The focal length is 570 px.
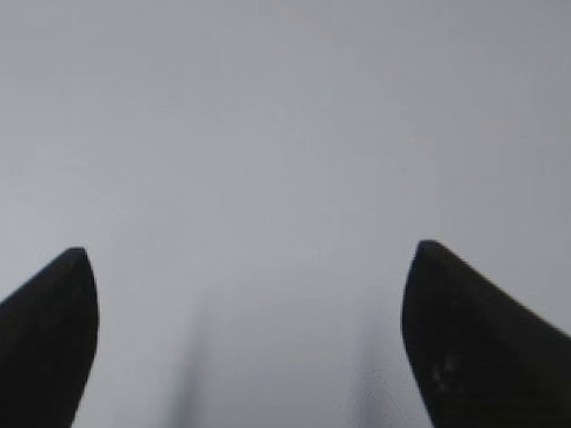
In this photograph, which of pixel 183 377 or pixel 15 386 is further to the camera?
pixel 183 377

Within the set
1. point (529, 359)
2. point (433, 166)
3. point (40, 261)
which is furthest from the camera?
point (433, 166)

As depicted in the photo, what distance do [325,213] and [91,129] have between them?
11.2 cm

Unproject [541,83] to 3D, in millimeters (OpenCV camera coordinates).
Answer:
(139, -71, 314)

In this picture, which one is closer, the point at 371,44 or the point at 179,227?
the point at 179,227

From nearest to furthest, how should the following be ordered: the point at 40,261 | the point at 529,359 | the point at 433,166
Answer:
the point at 529,359 → the point at 40,261 → the point at 433,166

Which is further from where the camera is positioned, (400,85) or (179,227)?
(400,85)

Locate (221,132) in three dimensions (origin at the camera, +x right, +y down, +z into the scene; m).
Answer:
(-0.030, -0.038, 0.264)

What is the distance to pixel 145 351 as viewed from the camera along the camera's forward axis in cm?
23.3

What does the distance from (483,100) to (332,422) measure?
178mm

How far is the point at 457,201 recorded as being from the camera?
0.283 metres

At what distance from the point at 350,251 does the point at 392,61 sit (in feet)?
0.346

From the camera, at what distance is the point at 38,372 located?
3.57 inches

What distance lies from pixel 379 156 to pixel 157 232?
0.113 m

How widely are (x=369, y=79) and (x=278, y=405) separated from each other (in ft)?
0.529

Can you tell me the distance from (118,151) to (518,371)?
0.674 ft

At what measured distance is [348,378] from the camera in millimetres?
249

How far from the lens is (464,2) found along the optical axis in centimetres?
31.7

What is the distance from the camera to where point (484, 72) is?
307mm

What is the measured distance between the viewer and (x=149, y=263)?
0.792 ft

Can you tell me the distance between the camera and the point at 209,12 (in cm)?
28.0

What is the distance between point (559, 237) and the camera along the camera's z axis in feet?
0.953

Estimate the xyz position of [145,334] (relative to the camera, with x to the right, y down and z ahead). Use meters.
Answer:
(-0.057, 0.049, 0.234)
